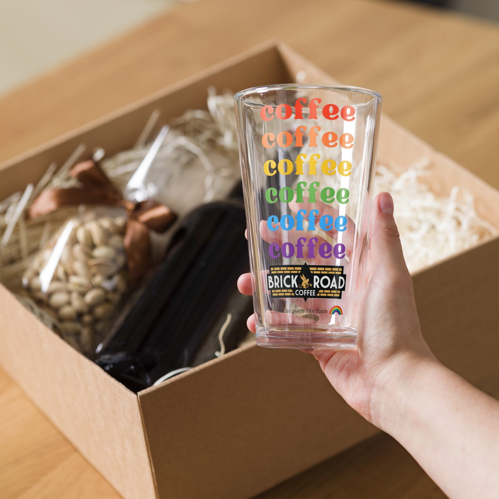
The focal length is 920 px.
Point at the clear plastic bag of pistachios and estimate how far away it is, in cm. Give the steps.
Position in the image: (83, 275)
Opposite edges: (68, 341), (97, 208)
Size in the image = √((97 − 68)² + (341 − 208)²) = 136 px
Real size ≈ 10.7 cm
Distance from the camera = focal length × real size ÷ size in the image = 920 × 10.7 ÷ 136 = 72.4 cm
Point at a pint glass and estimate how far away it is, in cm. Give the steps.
Position in the image: (308, 208)
Opposite edges: (308, 86), (308, 347)
Size in the image = 347 − 86 = 261 px
Real size ≈ 15.0 cm
Distance from the camera = focal length × real size ÷ size in the image = 920 × 15.0 ÷ 261 = 52.9 cm
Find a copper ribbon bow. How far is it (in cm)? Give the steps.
Position in the image: (111, 197)
Opposite edges: (44, 190), (163, 231)
Size in the image = √((163 − 44)² + (231 − 190)²) = 126 px
Real size ≈ 10.4 cm
Distance from the camera = focal length × real size ÷ size in the image = 920 × 10.4 ÷ 126 = 75.9 cm
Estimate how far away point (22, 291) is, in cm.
73.3
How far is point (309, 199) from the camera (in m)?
0.522
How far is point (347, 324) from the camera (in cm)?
54.1
